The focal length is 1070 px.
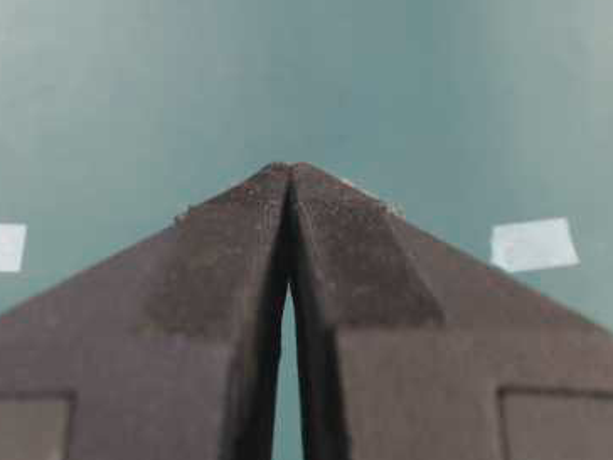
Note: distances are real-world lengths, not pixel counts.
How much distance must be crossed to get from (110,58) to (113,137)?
0.038 m

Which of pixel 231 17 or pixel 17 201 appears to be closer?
pixel 17 201

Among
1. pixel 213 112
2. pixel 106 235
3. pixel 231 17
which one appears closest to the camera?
pixel 106 235

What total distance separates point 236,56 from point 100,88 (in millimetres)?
49

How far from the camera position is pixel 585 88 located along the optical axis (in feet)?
1.236

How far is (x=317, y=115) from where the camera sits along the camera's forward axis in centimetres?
35.7

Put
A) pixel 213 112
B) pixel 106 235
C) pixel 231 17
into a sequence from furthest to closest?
pixel 231 17, pixel 213 112, pixel 106 235

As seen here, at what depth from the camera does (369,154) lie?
0.348 meters

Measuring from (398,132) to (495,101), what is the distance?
39 mm

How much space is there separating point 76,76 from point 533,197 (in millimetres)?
156

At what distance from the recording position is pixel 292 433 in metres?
0.279

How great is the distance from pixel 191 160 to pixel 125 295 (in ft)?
0.818

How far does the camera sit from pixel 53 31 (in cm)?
37.1

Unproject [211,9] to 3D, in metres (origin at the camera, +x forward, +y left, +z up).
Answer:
(0.385, 0.035, 0.080)

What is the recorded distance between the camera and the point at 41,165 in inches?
13.09

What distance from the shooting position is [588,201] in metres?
0.344

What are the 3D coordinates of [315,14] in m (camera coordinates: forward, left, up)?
(0.389, -0.004, 0.079)

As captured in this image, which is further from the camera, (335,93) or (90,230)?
(335,93)

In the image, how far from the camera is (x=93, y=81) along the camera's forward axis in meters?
0.357

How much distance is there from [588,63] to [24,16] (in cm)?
20.2

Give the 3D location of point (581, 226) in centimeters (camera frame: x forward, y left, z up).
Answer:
(33.8, -8.5, 0.1)

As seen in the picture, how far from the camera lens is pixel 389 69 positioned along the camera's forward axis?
37.4cm
